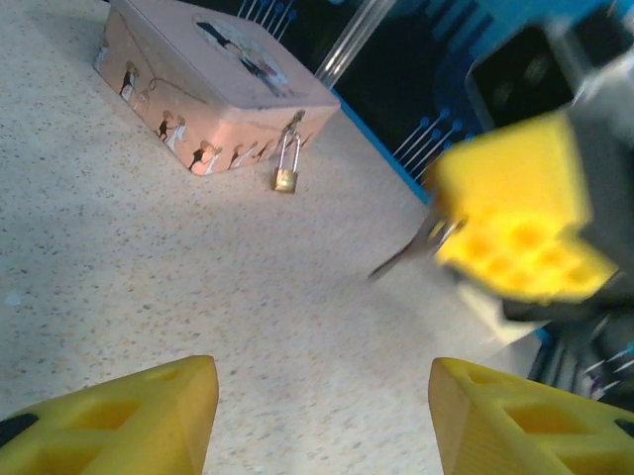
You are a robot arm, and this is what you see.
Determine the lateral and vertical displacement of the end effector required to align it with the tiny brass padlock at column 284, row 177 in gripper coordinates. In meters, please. It's 0.045 m left and 0.069 m down in the gripper's frame.
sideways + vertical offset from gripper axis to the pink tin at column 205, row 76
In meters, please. The alignment correction needed for the pink tin at column 205, row 76 in the gripper's frame is 0.107 m left and 0.045 m up.
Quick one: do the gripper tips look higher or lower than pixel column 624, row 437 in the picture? The gripper tips are higher in the picture.
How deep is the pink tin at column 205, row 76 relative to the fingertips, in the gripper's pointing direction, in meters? Looks like 0.301 m.
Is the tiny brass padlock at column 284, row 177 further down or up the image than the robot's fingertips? In the image, the tiny brass padlock at column 284, row 177 appears further up.
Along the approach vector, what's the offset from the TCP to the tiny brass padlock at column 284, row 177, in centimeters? 36.1 cm or so.
